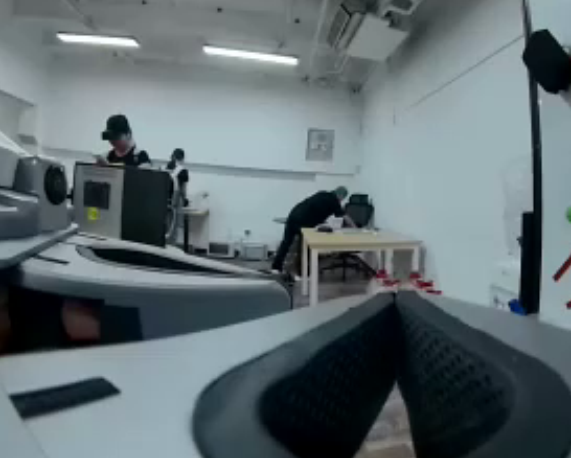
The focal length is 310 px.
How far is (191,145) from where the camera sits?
16.001 feet

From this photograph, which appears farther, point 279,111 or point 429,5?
point 279,111

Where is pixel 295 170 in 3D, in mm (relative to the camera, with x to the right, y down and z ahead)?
(141, -890, 4949)

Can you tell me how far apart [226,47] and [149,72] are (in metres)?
1.704

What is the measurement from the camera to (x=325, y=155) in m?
4.905

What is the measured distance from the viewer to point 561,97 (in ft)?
1.074

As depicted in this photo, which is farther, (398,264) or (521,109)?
(398,264)

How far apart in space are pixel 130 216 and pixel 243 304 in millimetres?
1858

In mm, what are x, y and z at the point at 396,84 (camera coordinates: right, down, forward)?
(1238, -1675, 3277)

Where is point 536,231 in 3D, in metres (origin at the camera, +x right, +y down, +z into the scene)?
(0.401, 0.027, 0.418)

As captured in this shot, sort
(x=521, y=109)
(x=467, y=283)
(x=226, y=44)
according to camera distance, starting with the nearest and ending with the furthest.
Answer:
1. (x=521, y=109)
2. (x=467, y=283)
3. (x=226, y=44)

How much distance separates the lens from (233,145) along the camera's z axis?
16.018 feet

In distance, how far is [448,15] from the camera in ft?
6.553

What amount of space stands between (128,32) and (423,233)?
4606 mm

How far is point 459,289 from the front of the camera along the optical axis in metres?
2.122

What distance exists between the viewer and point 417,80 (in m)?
2.728

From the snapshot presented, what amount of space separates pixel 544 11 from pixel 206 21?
14.618ft

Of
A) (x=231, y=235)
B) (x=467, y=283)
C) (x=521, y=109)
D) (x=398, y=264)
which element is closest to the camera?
(x=521, y=109)

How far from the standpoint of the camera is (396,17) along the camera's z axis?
2.446 m

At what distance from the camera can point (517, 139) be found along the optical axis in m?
1.368

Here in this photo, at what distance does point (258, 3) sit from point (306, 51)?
1.003m

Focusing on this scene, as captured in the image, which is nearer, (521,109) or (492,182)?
(521,109)

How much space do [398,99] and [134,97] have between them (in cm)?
397.1
